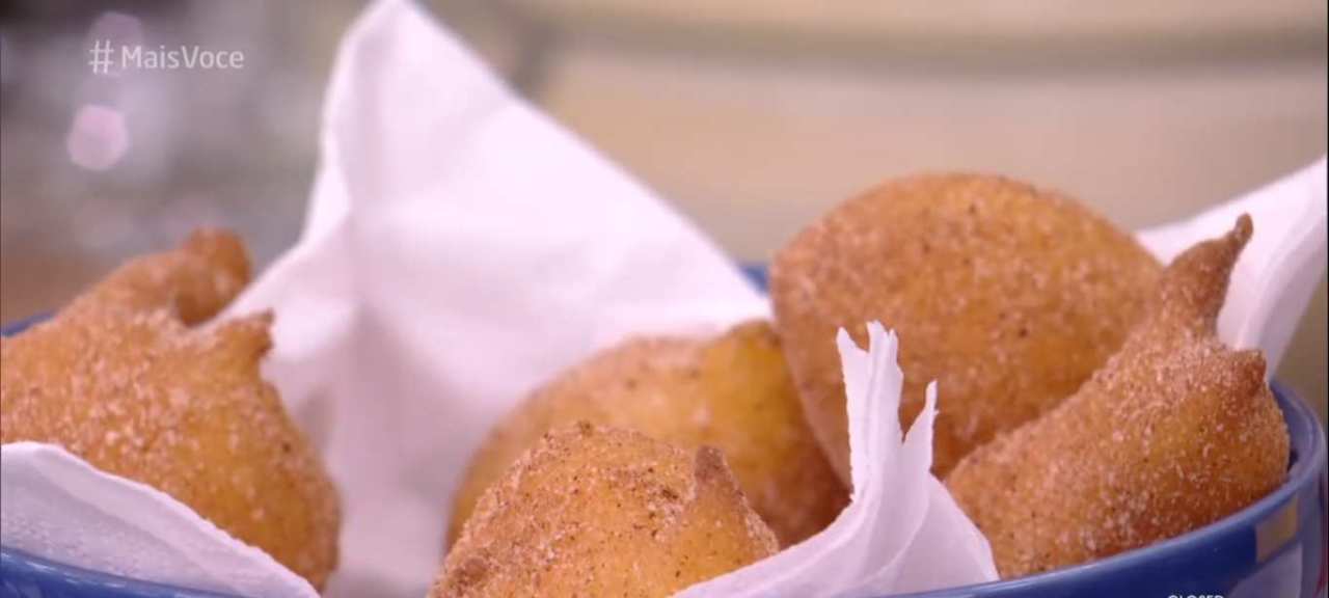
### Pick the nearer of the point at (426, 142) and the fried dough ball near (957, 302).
The fried dough ball near (957, 302), I think.

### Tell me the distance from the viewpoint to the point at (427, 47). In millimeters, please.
It's about 366 mm away.

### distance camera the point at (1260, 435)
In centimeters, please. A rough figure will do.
24 cm from the camera.

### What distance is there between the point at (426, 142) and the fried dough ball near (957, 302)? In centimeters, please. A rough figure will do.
I'd say 12 cm.

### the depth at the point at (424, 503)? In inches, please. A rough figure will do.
Somewhere near 13 in.

